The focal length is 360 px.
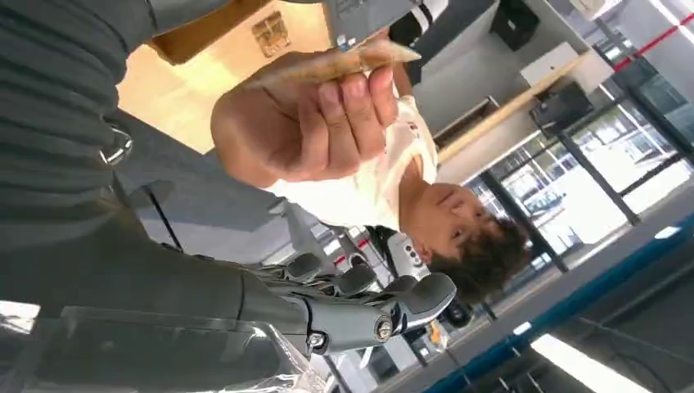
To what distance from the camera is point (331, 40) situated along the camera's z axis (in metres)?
0.669
